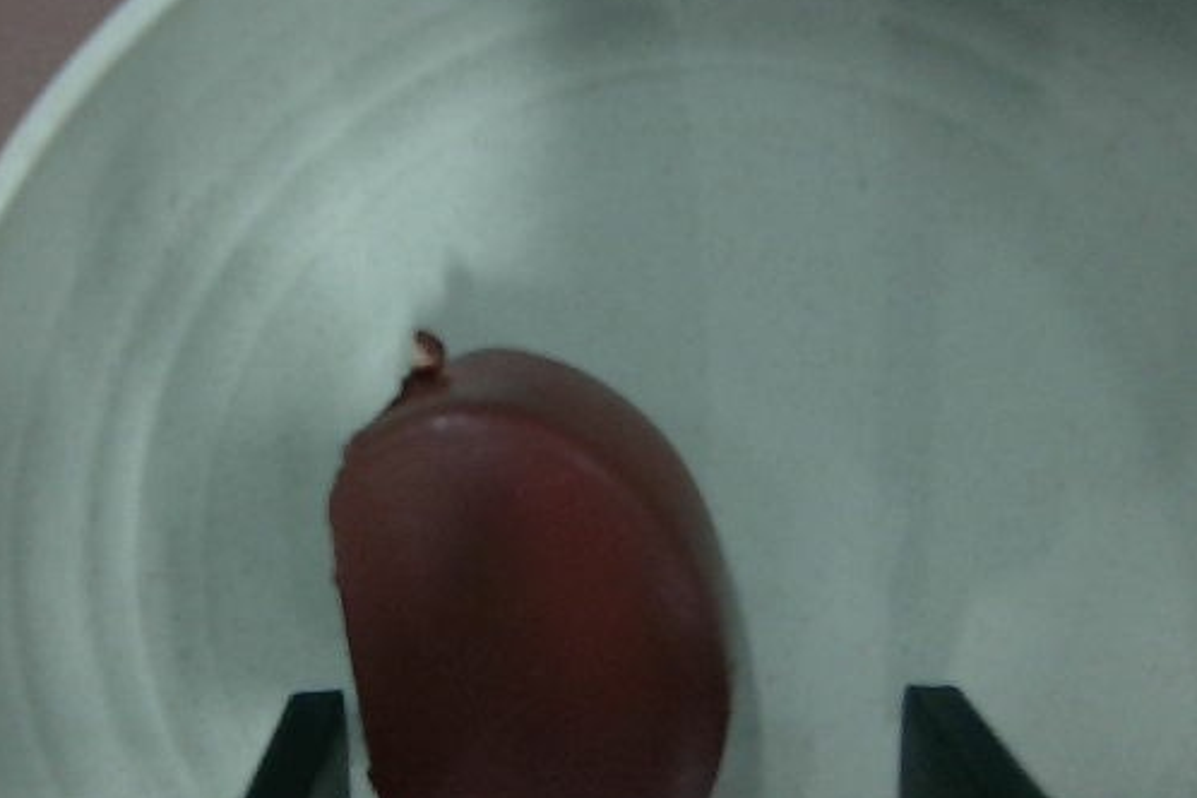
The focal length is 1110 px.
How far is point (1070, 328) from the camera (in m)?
0.146
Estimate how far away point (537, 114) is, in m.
0.137
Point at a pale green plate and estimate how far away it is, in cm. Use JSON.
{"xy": [840, 116], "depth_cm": 13.9}
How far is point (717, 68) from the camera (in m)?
0.137
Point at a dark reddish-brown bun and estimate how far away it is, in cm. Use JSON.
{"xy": [537, 618], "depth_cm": 11.3}
